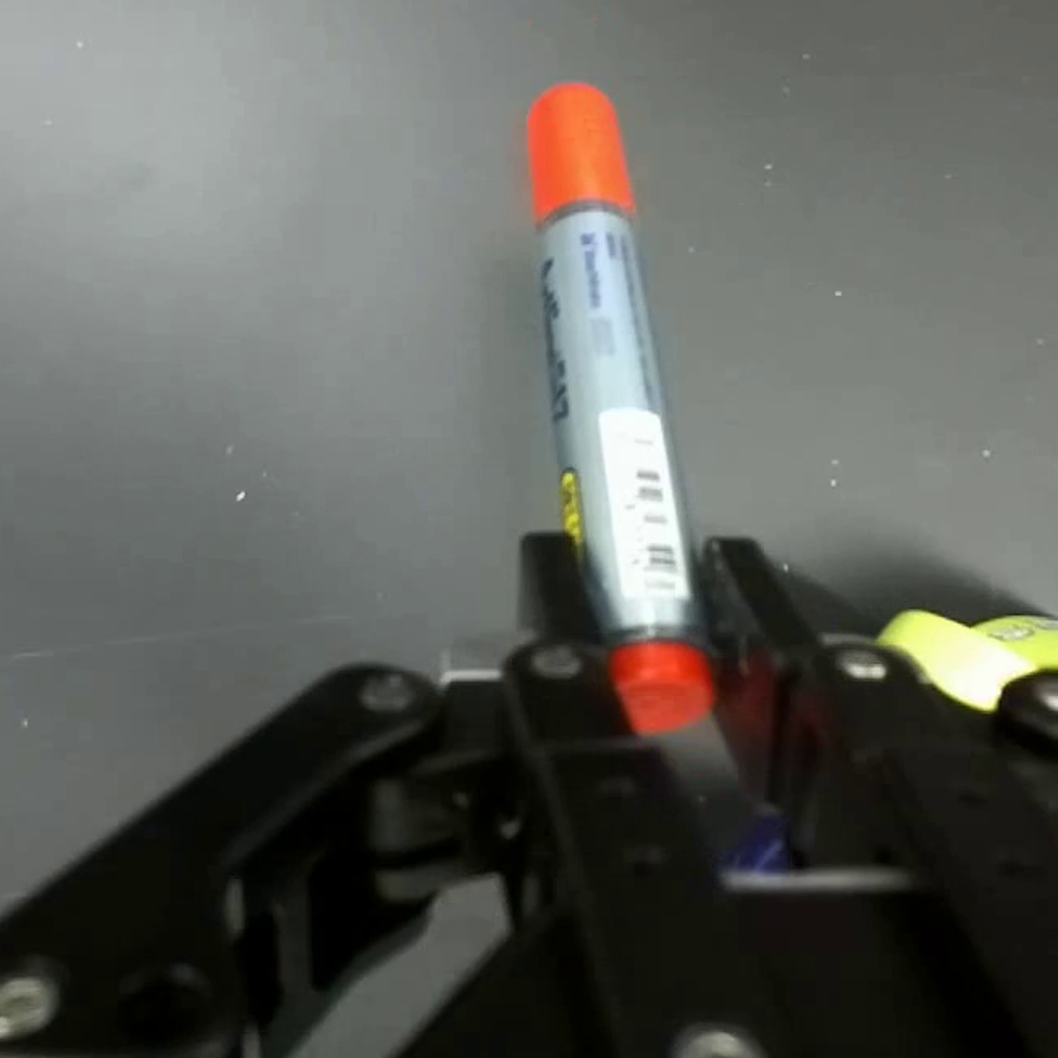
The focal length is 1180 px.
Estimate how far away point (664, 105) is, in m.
0.336
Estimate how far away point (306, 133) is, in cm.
32.3
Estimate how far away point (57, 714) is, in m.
0.325
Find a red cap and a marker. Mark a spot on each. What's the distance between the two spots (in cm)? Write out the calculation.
Red cap: pixel (661, 672), depth ~ 15.4 cm
Marker: pixel (617, 482), depth ~ 16.9 cm
Difference across the image ~ 2.5 cm
Depth difference = 16.9 - 15.4 = 1.5 cm
Total distance = sqrt(difference across the image**2 + depth difference**2) = sqrt(2.5**2 + 1.5**2) = 2.9 cm
